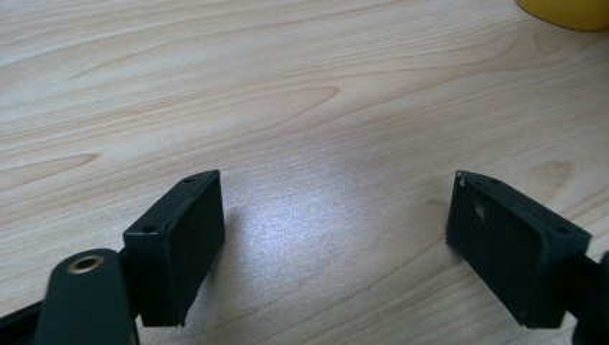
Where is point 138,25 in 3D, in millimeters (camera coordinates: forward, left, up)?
(154, 83, 74)

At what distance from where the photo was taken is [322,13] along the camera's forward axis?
6.23 inches

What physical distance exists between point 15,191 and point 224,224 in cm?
7.7

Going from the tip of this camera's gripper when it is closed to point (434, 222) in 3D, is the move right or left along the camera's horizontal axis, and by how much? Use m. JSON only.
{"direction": "right", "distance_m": 0.034}

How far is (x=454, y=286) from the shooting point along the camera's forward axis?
0.310 feet

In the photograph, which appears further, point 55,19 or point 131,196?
point 55,19

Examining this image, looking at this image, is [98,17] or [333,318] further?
[98,17]

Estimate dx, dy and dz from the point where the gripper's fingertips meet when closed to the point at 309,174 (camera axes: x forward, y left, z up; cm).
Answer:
(0.0, 0.8, 0.7)

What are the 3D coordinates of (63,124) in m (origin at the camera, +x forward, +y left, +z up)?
(0.125, 0.098, 0.020)

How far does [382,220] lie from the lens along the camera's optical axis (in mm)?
105

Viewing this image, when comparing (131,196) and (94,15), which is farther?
(94,15)

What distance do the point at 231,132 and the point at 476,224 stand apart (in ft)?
0.29

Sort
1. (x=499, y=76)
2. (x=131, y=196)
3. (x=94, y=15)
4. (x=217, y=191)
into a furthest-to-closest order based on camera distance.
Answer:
(x=94, y=15) > (x=499, y=76) > (x=131, y=196) > (x=217, y=191)

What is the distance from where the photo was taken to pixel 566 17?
15.0cm

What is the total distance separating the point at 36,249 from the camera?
0.330 feet

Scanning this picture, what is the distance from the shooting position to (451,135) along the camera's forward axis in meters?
0.12

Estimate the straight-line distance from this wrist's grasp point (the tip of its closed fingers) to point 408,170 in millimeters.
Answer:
30

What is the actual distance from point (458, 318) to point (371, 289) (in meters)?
0.03

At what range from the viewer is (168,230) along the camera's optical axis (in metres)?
0.06

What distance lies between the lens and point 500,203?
0.230ft

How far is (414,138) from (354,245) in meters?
0.05

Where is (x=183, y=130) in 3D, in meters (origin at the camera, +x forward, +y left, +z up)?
(0.124, 0.049, 0.017)

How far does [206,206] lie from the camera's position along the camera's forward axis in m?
0.08

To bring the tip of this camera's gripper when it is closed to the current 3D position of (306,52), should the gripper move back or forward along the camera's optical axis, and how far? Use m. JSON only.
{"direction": "forward", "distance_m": 0.031}

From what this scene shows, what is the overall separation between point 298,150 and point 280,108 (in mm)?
22

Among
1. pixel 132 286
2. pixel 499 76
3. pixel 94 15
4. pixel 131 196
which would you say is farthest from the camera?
pixel 94 15

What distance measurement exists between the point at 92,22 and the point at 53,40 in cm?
2.0
